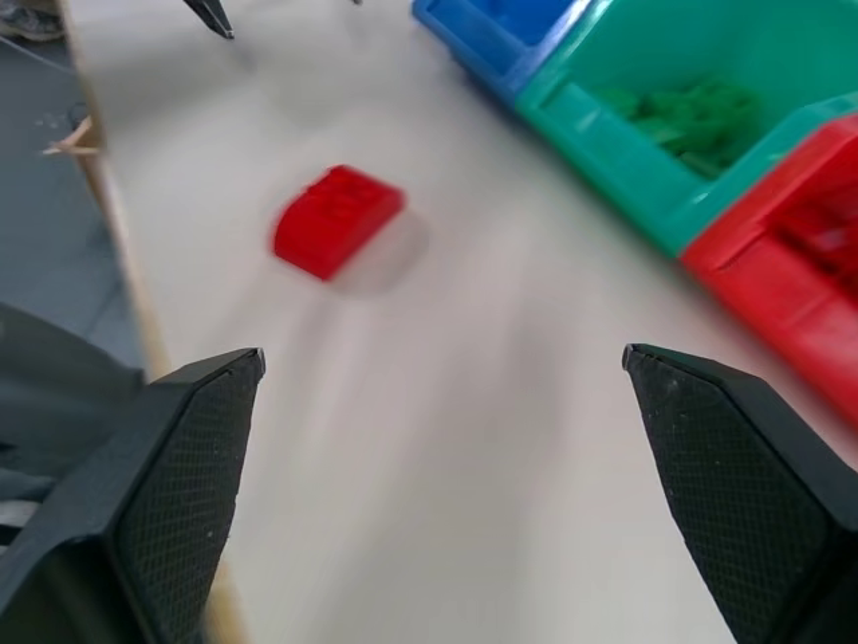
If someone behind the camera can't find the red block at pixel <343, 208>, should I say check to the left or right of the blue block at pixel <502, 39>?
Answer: left
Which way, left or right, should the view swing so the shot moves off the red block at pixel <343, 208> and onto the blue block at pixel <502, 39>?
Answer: right
